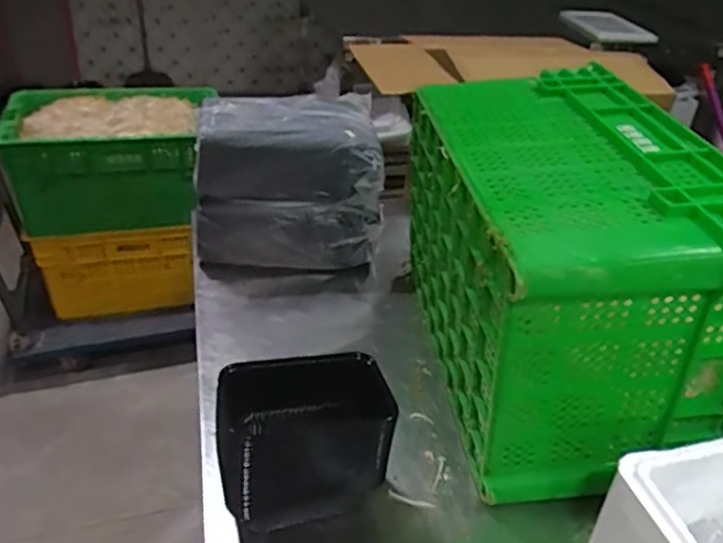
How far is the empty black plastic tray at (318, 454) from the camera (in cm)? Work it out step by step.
Opposite edges: (215, 423), (397, 423)
Actual span ≈ 21.2 cm
Span in pixels = 397 - 215 = 182 px
Focal length ≈ 640 px
Depth = focal length * actual span / span in pixels = 640 * 21.2 / 182 = 74.5 cm
